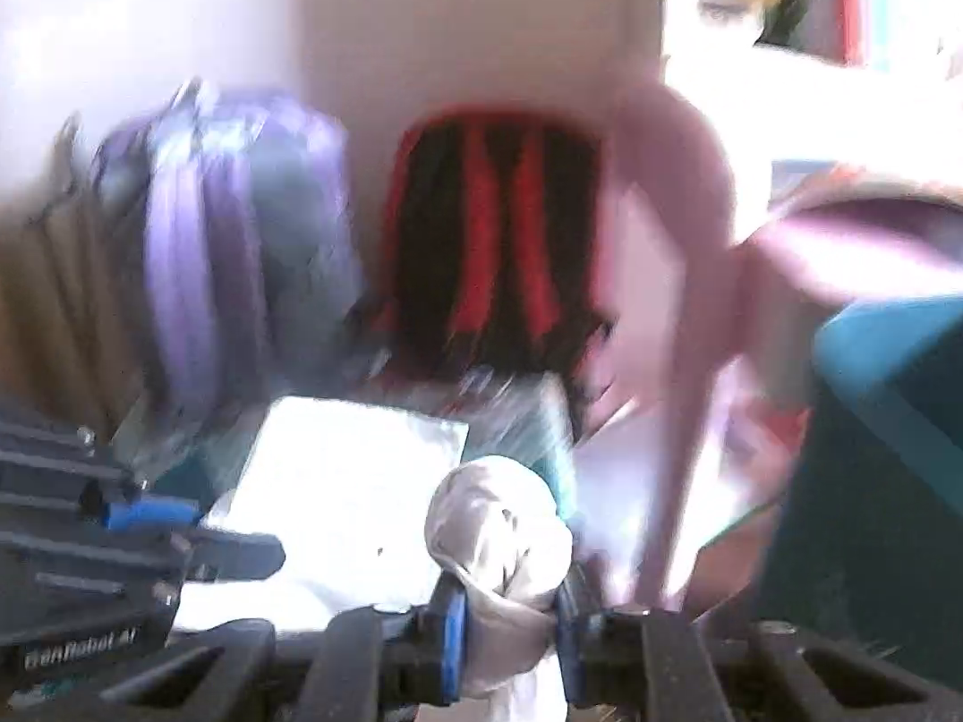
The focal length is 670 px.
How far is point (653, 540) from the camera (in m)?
0.565
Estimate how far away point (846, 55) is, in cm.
55.6
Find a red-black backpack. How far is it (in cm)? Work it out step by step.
Location: (490, 217)
Endpoints: (383, 264), (595, 267)
Size in the image = sqrt((595 - 383)^2 + (267 - 264)^2) = 212 px
Physical size ≈ 27.0 cm
Depth = focal length * physical size / size in the image = 670 * 27.0 / 212 = 85.3 cm
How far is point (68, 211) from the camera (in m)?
0.810
